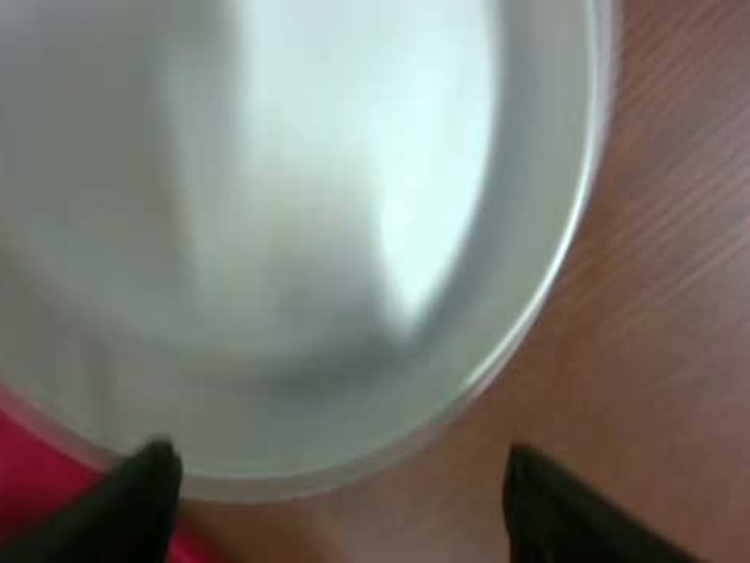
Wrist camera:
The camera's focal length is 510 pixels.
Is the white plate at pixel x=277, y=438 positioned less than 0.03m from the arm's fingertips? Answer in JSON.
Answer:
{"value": false}
